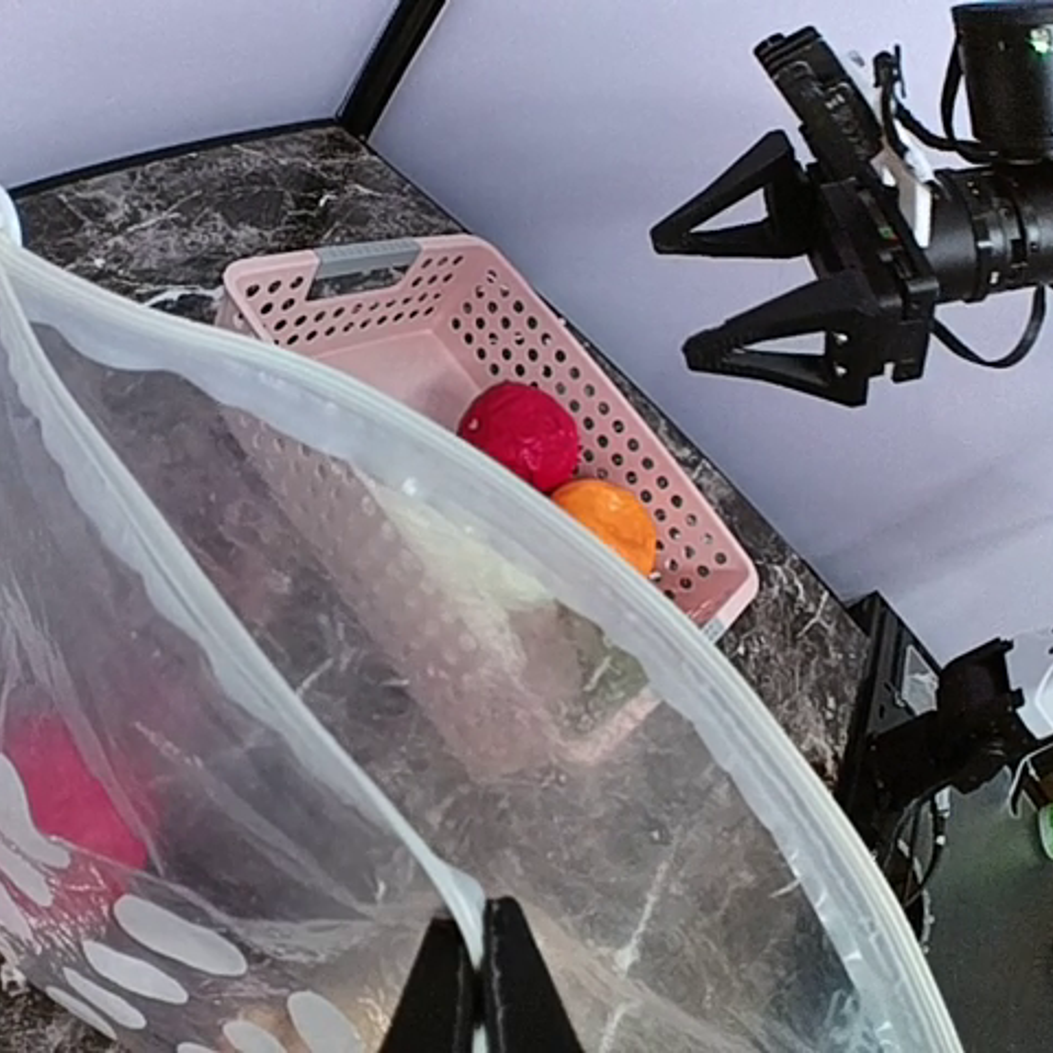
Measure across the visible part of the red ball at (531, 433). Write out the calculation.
Physical size ≈ 7.0 cm
Edge pixels: (478, 397), (576, 464)
Size in the image = sqrt((576 - 478)^2 + (464 - 397)^2) = 119 px
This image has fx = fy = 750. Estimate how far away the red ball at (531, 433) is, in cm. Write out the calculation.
Distance from the camera = focal length * physical size / size in the image = 750 * 7.0 / 119 = 44.1 cm
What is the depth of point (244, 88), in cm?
55.1
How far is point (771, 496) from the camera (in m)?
0.70
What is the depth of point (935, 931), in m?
0.47
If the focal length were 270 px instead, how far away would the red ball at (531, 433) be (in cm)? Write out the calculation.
Distance from the camera = focal length * physical size / size in the image = 270 * 7.0 / 119 = 15.9 cm
